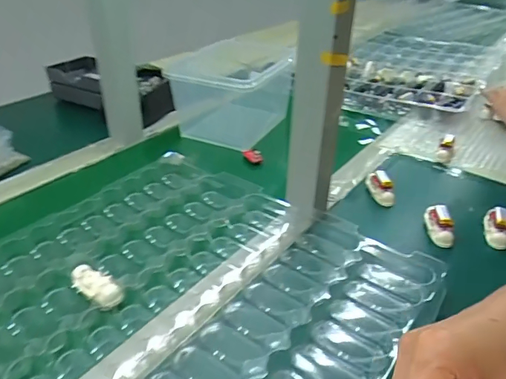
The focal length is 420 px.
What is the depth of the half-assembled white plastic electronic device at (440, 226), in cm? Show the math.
Endpoints: (434, 204), (444, 248)
Actual size ~ 5.2 cm
Apparent size = sqrt((444 - 434)**2 + (248 - 204)**2) = 45 px
Distance from the camera = focal length * actual size / apparent size = 420 * 5.2 / 45 = 48.5 cm
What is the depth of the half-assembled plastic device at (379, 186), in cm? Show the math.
Endpoints: (372, 171), (390, 207)
Actual size ~ 5.2 cm
Apparent size = sqrt((390 - 372)**2 + (207 - 171)**2) = 40 px
Distance from the camera = focal length * actual size / apparent size = 420 * 5.2 / 40 = 54.6 cm
